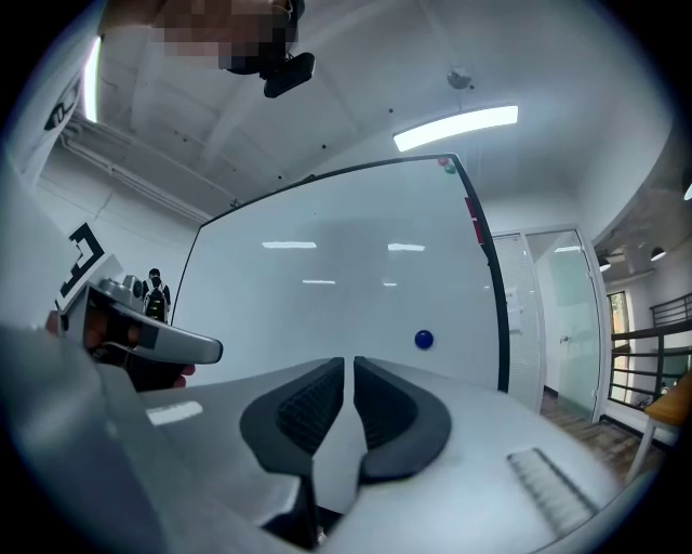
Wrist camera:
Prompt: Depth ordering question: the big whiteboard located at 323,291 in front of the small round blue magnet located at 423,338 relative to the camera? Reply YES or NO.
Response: NO

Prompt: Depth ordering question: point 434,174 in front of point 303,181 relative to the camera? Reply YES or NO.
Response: YES

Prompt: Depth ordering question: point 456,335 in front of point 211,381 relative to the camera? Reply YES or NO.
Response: YES

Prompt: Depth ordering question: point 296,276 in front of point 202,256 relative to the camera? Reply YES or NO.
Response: YES

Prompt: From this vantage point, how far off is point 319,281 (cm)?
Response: 34.0 cm.

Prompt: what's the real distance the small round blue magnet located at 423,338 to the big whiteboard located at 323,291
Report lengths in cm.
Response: About 20.4 cm apart.

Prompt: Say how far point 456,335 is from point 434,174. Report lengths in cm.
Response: Estimated: 36.5 cm.

